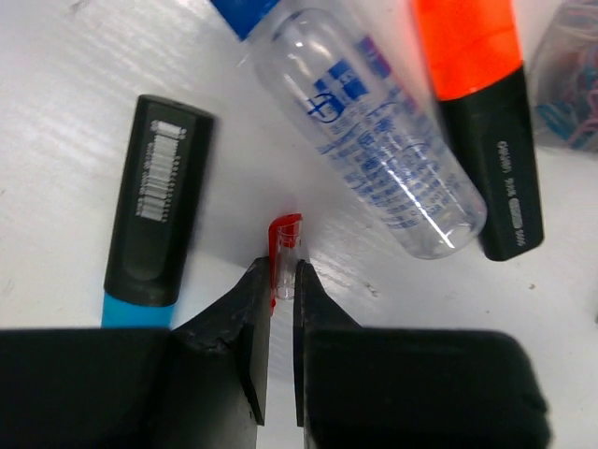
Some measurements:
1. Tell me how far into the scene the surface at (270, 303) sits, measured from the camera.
~9.9 centimeters.
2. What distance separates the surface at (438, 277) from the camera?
~16.0 centimeters.
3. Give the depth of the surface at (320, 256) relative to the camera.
~15.0 centimeters.
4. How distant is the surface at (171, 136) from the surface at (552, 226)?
~15.4 centimeters.
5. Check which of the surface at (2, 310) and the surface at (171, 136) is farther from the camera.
The surface at (2, 310).
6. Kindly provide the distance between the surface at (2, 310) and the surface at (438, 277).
~18.3 centimeters.
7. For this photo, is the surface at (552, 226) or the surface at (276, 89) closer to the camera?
The surface at (276, 89).
